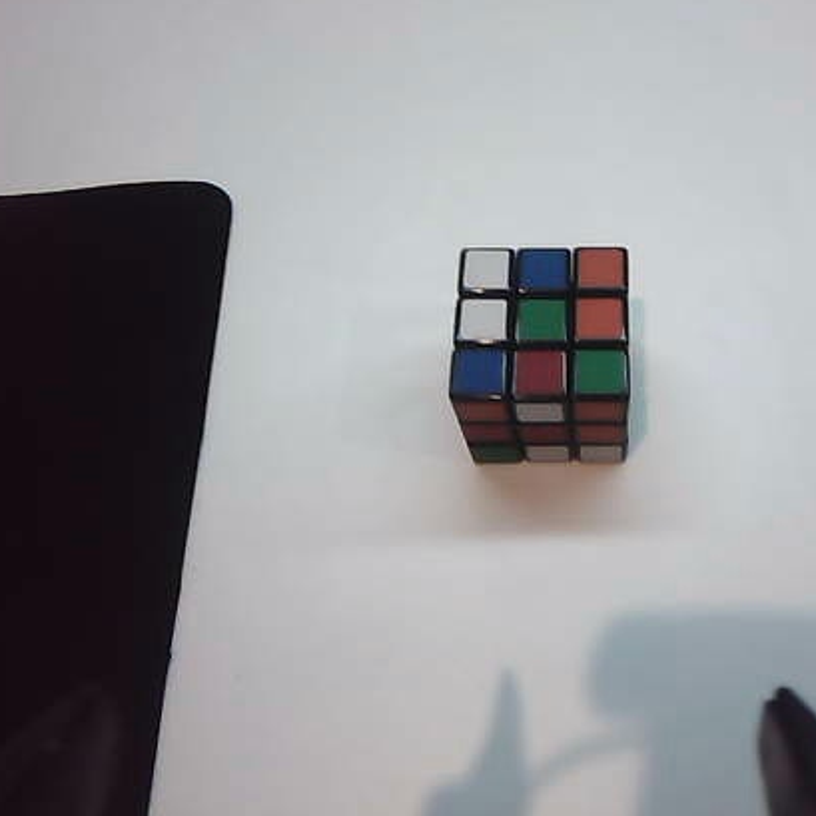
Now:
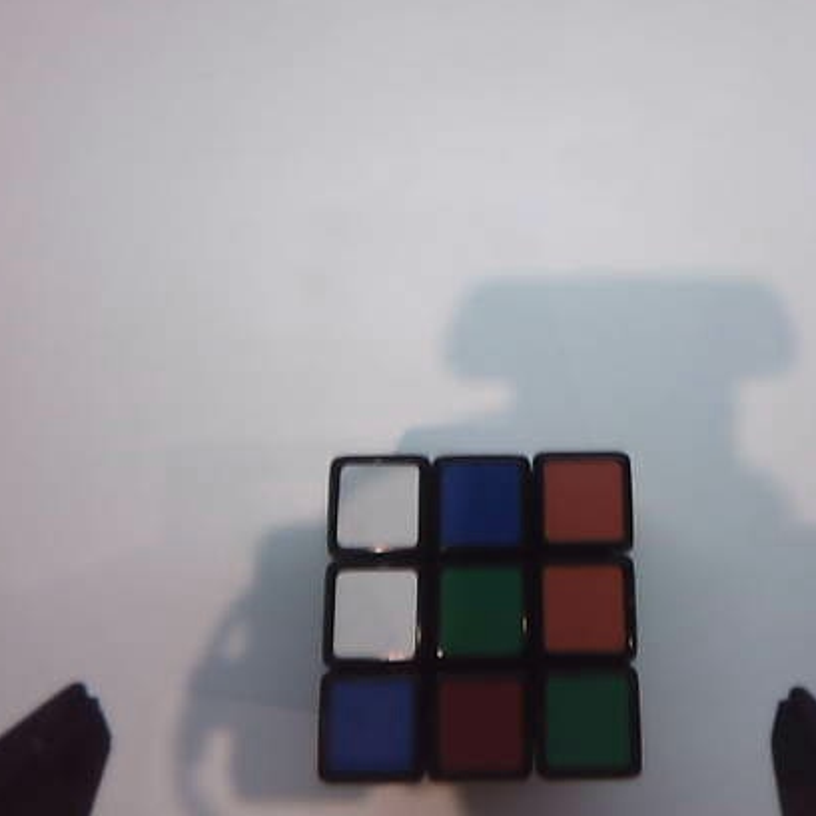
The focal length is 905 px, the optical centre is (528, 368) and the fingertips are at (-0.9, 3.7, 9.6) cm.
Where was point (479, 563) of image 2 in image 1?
[541, 297]
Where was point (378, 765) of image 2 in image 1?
[484, 390]
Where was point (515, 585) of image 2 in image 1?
[562, 307]
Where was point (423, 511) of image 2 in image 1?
[511, 273]
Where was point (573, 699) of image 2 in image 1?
[593, 362]
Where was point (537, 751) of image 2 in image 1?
[573, 385]
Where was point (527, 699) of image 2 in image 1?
[567, 362]
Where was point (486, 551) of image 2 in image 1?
[545, 291]
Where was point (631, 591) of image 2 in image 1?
[626, 311]
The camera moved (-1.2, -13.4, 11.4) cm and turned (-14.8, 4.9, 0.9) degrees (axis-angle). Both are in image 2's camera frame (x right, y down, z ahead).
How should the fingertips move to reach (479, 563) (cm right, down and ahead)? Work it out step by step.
In image 1: (541, 297)
Lens distortion: small
Corrected for the turn = (541, 297) rotated by (14.8, -4.9, -0.9) degrees = (458, 51)
Shift in y = 51 - 563 = -512 px
Pixels from centre = 51 - 368 = -317 px
Depth = (focal length · move down - pixels from centre · move ahead) / shift = (905 · (-13.4) - (-317) · 11.4) / (-512) = (-12127 - (-3613.8)) / (-512) = -8513.2 / (-512) = 16.6 cm
Right of the camera = (x - centre x) · depth / focal length = (479 - 528) · 16.6 / 905 = -0.9 cm
Down from the camera = (y - centre y) · depth / focal length = (563 - 368) · 16.6 / 905 = 3.6 cm
Offset = (right, down, depth) - fingertips = (-0.9, 3.6, 16.6) - (-0.9, 3.7, 9.6) = (0.0, -0.1, 7.0) cm
Between the fingers? no
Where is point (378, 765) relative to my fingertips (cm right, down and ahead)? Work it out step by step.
In image 1: (484, 390)
Lens distortion: small
Corrected for the turn = (484, 390) rotated by (14.8, -4.9, -0.9) degrees = (402, 153)
Shift in y = 153 - 765 = -612 px
Pixels from centre = 153 - 368 = -215 px
Depth = (focal length · move down - pixels from centre · move ahead) / shift = (905 · (-13.4) - (-215) · 11.4) / (-612) = (-12127 - (-2451)) / (-612) = -9676 / (-612) = 15.8 cm
Right of the camera = (x - centre x) · depth / focal length = (378 - 528) · 15.8 / 905 = -2.6 cm
Down from the camera = (y - centre y) · depth / focal length = (765 - 368) · 15.8 / 905 = 6.9 cm
Offset = (right, down, depth) - fingertips = (-2.6, 6.9, 15.8) - (-0.9, 3.7, 9.6) = (-1.7, 3.2, 6.2) cm
Between the fingers? no
